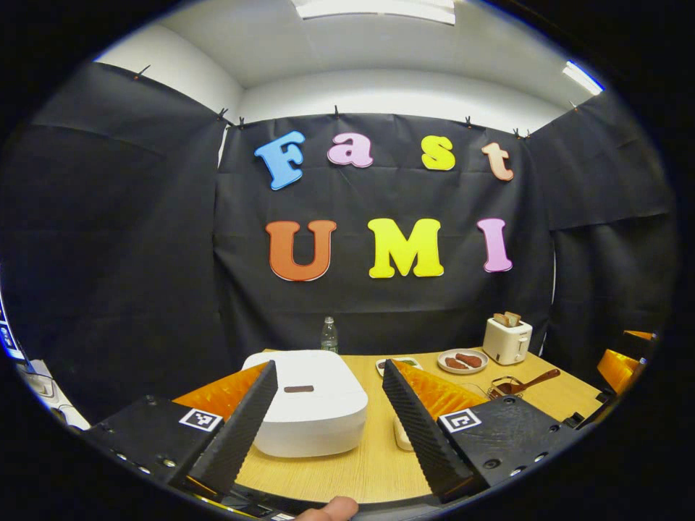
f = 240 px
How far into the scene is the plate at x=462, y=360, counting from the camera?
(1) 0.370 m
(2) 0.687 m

2

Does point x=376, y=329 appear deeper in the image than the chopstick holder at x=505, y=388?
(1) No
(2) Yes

2

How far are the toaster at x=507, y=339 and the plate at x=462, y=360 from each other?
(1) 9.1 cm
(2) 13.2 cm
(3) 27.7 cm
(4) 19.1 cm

4

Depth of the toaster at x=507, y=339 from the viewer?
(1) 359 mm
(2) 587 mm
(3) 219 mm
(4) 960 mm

2

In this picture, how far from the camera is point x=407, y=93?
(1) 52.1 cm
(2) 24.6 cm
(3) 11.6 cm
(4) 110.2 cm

4

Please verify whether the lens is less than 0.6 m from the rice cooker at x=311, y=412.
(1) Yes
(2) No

1

